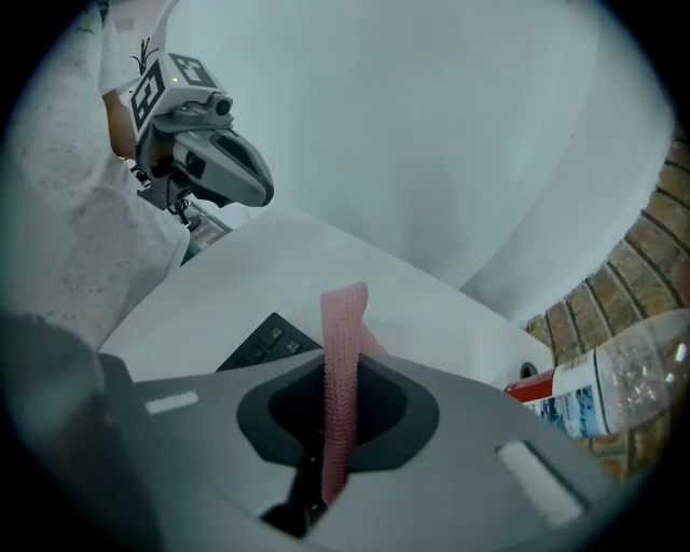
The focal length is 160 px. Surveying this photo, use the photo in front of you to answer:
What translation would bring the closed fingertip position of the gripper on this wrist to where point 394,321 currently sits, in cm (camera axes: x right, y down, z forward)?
(6.2, 0.5, 6.7)

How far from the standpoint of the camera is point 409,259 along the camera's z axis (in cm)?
40.9

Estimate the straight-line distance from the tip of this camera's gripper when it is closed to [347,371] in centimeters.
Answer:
3.3

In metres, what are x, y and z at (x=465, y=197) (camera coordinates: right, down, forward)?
(0.233, -0.140, 0.258)

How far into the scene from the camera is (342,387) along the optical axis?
0.232 feet

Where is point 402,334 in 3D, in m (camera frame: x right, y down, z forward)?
(0.063, 0.070, 0.165)

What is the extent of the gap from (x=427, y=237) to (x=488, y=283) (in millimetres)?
180

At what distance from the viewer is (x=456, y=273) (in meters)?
0.347

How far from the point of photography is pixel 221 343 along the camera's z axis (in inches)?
5.04

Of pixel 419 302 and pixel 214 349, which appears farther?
pixel 419 302

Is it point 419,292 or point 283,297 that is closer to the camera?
point 283,297

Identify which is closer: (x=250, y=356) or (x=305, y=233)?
(x=250, y=356)

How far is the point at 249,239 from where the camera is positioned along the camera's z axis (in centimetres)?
22.3

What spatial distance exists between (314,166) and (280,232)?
274 millimetres

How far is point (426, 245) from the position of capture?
36.2 centimetres

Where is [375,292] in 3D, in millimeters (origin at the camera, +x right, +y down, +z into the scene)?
(38, 27, 196)

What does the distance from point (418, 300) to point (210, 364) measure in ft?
0.789

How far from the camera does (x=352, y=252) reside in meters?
0.236

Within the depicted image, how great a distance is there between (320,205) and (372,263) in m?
0.317

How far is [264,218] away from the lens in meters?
0.262

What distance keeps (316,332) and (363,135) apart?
394 millimetres

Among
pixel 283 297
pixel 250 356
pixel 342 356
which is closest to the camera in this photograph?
pixel 342 356

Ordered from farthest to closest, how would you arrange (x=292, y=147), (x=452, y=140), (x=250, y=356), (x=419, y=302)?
1. (x=292, y=147)
2. (x=452, y=140)
3. (x=419, y=302)
4. (x=250, y=356)

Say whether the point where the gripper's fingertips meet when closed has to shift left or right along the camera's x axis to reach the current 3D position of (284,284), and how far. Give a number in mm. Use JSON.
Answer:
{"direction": "left", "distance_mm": 64}

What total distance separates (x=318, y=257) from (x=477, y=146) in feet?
1.105

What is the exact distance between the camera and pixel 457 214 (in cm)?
28.3

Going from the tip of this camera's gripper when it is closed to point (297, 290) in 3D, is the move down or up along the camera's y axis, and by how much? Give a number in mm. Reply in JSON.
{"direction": "up", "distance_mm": 30}
